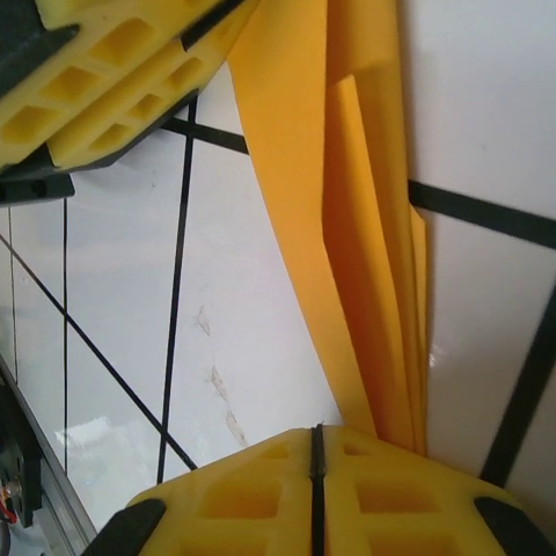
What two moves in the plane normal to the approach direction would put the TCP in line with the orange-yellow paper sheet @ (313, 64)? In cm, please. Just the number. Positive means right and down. (-0.1, -7.1)
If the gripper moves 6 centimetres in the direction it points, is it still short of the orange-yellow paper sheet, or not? No.
